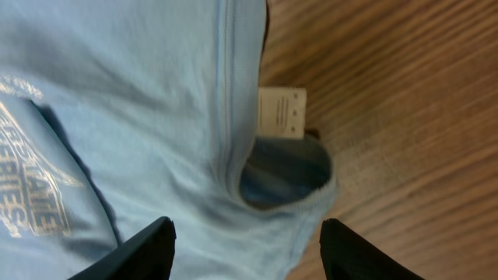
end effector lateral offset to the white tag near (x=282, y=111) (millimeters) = right: 19
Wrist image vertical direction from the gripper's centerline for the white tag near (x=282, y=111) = up
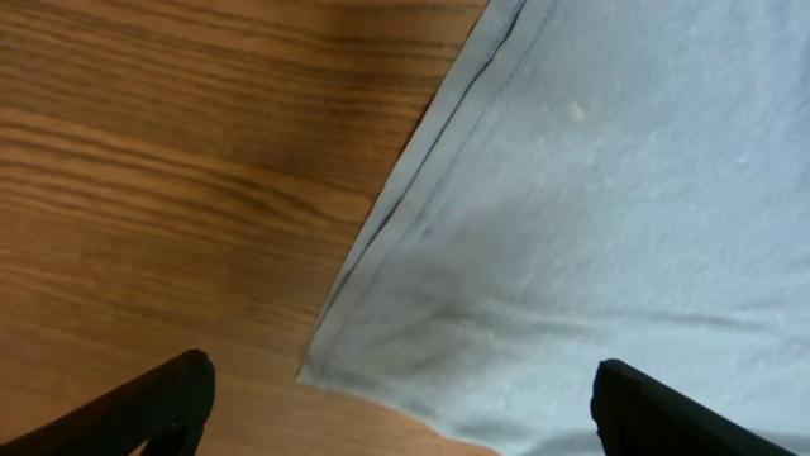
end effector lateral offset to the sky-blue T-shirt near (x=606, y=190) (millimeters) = right: 77
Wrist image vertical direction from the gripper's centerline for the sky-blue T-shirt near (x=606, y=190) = up
